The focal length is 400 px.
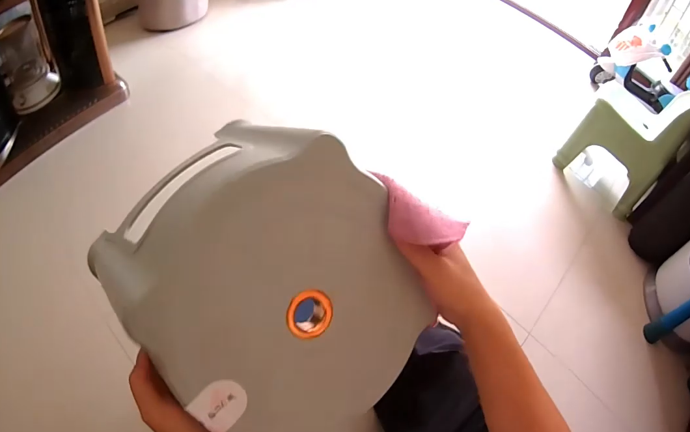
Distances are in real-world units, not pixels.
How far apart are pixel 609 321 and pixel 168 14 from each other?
6.863 ft

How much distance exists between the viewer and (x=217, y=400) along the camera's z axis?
10.47 inches

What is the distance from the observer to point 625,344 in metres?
0.996

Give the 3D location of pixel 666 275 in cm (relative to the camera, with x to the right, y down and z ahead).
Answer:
(110.0, 16.4, 104.0)

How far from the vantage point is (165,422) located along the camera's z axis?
0.877 ft

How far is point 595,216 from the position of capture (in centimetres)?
127.7

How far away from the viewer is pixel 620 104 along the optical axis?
55.15 inches

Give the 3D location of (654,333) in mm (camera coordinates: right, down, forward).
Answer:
(1034, 355, 999)

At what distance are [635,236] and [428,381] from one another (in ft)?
3.710

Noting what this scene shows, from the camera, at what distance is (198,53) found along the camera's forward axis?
160.8 cm

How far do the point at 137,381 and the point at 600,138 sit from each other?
1.504 meters

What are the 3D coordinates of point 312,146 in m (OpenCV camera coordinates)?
(-0.025, -0.053, 0.300)

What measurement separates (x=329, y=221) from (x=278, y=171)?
0.056 metres

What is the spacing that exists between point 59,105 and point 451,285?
1.461m

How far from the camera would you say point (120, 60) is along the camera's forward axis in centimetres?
149.0

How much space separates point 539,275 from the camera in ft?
3.576

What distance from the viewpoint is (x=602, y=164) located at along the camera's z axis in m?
1.548
